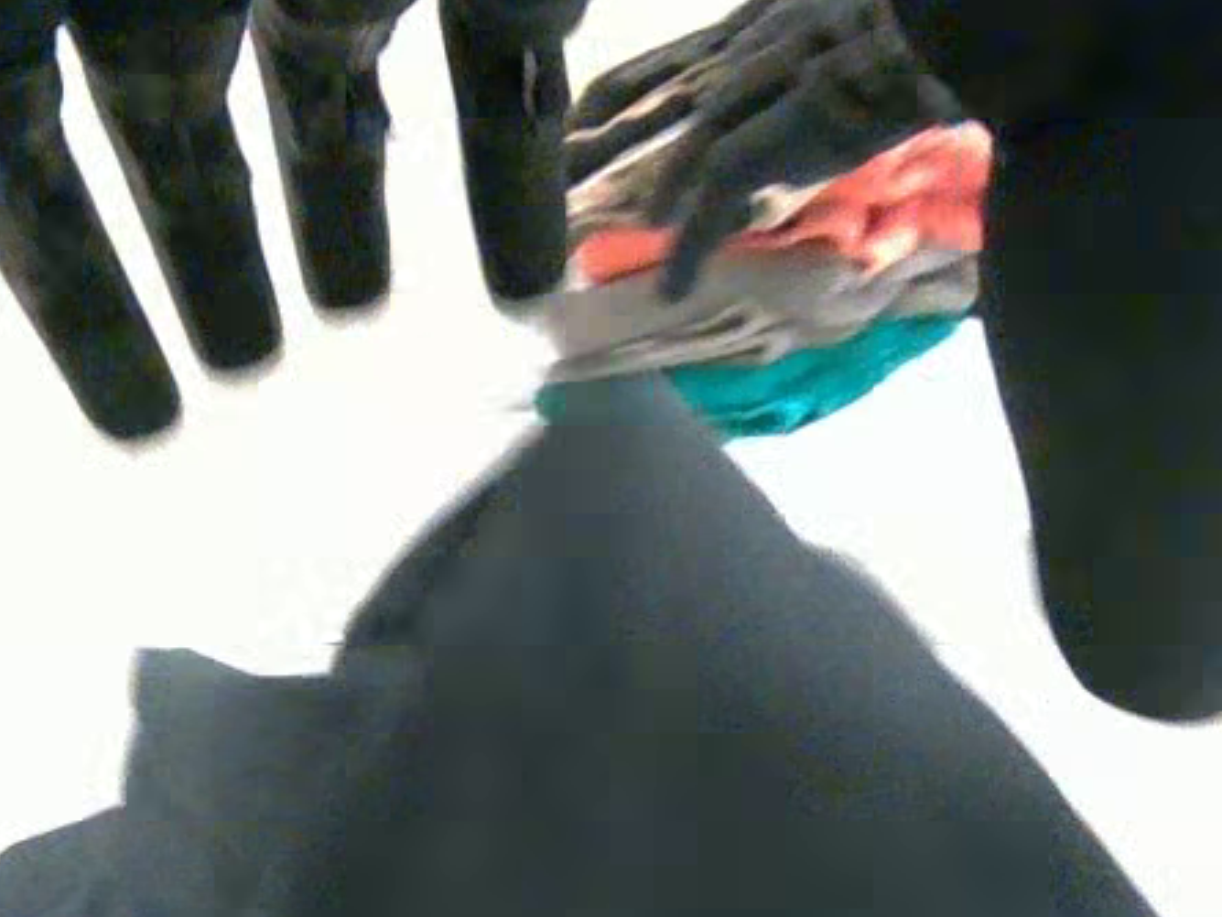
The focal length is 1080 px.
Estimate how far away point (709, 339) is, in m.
0.57
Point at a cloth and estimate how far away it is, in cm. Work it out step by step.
Pixel: (762, 306)
Opposite edges: (757, 256), (766, 360)
Size in pixels = sqrt((766 - 757)^2 + (360 - 256)^2) = 104 px
Real size: about 5.2 cm
Distance = focal length * real size / size in pixels = 1080 * 5.2 / 104 = 54.0 cm
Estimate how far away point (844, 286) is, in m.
0.53
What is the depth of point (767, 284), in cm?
54.3
